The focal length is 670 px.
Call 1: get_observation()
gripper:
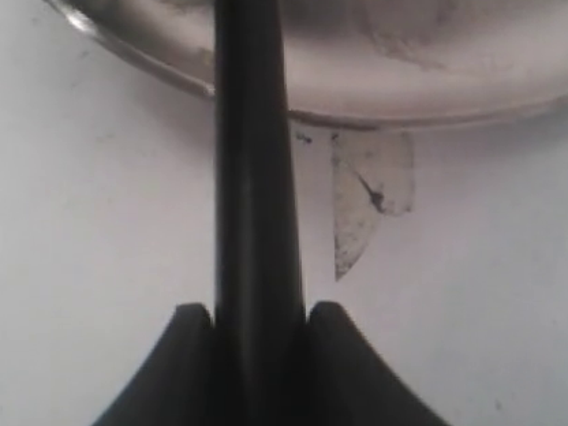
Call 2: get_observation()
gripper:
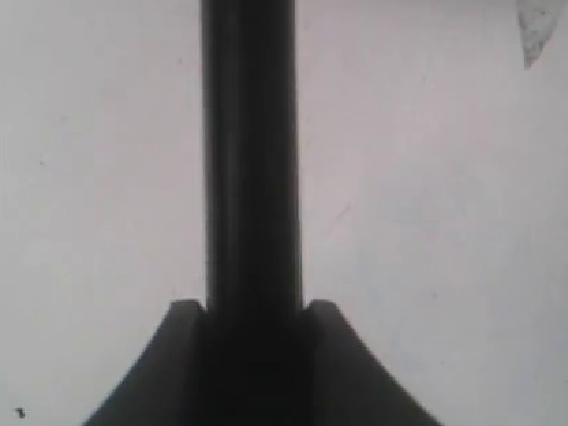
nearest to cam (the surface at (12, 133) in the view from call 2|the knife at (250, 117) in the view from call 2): the knife at (250, 117) in the view from call 2
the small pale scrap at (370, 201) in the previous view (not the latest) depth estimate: 16.8 centimeters
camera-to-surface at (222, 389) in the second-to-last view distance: 10.9 centimeters
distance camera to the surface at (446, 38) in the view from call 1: 16.3 centimeters
